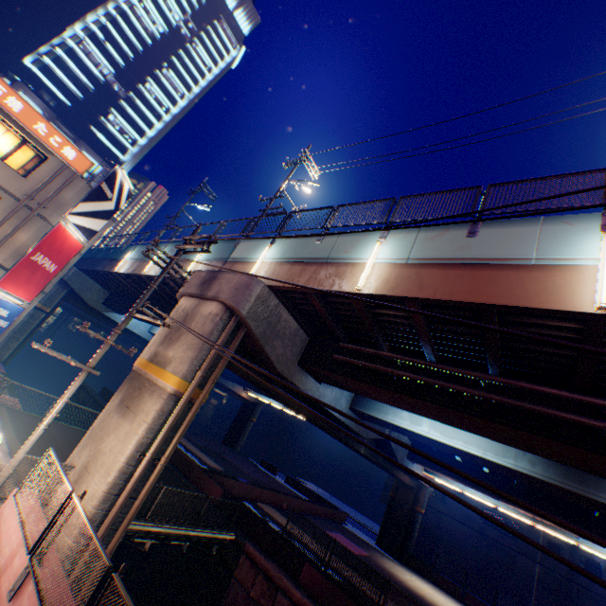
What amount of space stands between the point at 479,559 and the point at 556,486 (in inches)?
1289

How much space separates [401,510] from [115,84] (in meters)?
61.9

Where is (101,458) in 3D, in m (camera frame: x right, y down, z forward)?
(-6.03, 4.67, 9.09)

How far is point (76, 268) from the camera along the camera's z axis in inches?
1106

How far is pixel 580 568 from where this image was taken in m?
1.68

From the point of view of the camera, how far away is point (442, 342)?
9086 mm

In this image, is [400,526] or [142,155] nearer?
[400,526]

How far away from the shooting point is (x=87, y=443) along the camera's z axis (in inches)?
391

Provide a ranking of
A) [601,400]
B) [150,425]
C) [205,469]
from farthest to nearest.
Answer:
[205,469], [150,425], [601,400]

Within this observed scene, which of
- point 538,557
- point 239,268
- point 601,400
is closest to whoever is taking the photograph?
point 601,400

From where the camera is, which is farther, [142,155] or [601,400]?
[142,155]

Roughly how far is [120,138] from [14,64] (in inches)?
445

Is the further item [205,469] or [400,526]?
[400,526]

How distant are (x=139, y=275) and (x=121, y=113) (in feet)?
118

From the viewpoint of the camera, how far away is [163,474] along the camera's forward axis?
680 inches

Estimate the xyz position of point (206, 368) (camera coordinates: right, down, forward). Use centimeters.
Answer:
(-314, 215, 990)

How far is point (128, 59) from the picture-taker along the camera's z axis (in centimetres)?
4159

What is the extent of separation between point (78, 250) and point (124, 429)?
14056 millimetres

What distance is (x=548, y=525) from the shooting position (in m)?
21.5

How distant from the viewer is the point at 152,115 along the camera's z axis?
4459 centimetres

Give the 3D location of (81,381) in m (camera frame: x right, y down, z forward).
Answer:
(-6.53, 2.31, 8.95)

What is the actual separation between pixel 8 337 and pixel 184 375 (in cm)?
2645

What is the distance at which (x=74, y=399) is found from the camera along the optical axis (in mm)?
32000
